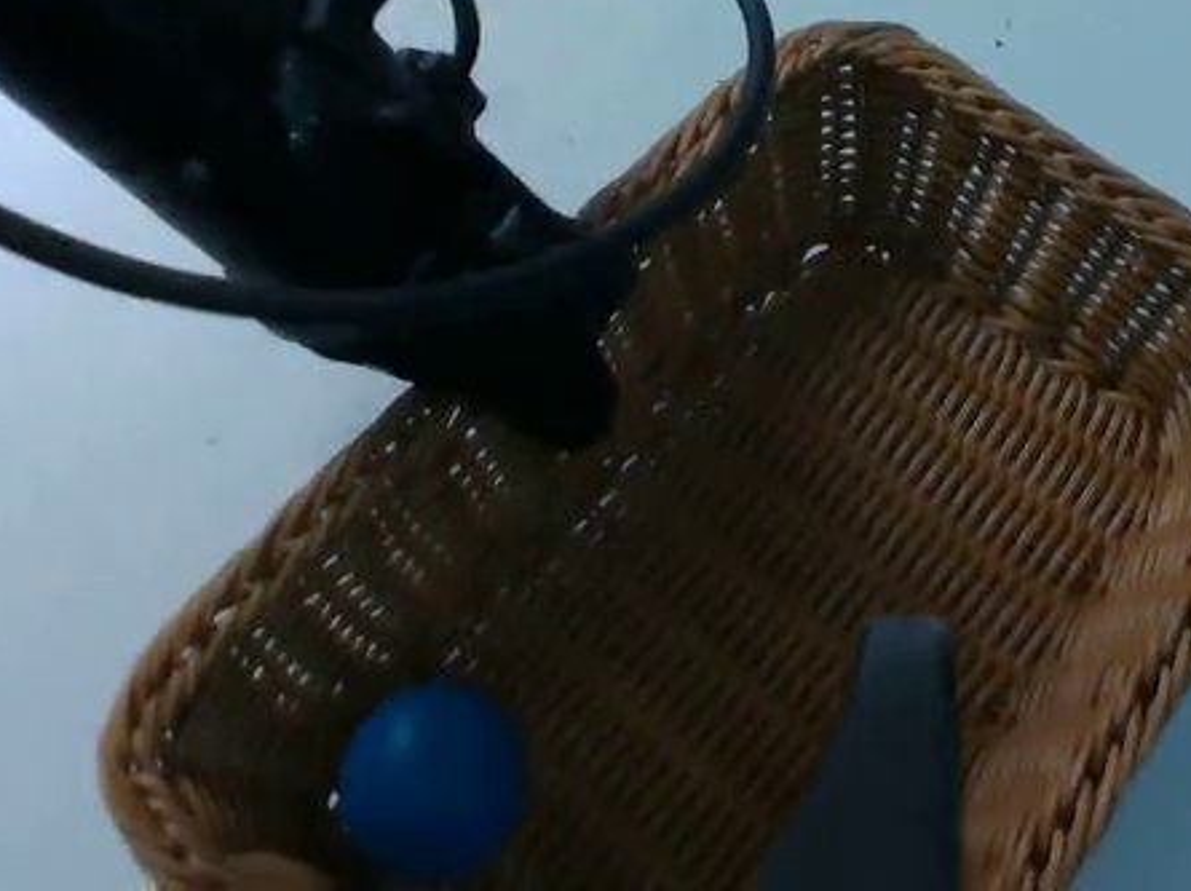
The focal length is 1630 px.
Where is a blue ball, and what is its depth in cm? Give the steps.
Location: (434, 771)
Endpoints: (338, 779), (523, 779)
Size in pixels = 523 - 338 = 185 px
Physical size ≈ 4.6 cm
Depth = focal length * physical size / size in pixels = 1630 * 4.6 / 185 = 40.5 cm
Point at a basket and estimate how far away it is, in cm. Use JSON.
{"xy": [954, 375], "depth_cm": 51.1}
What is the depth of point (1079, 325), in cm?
50.7
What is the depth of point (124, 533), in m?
0.47
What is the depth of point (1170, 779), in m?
0.47
